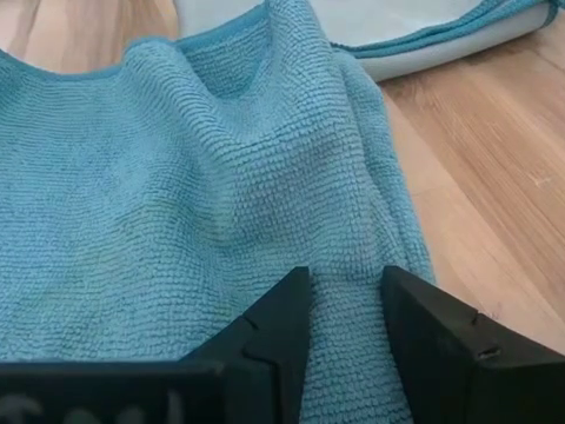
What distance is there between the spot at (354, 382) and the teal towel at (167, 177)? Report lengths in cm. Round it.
About 9 centimetres.
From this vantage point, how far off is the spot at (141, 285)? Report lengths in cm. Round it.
12 centimetres from the camera.
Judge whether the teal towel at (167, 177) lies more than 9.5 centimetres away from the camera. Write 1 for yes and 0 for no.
1
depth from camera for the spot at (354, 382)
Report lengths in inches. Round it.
Roughly 4 inches.
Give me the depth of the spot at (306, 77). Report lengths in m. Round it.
About 0.12 metres from the camera.
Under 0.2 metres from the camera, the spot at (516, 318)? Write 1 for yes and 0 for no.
1
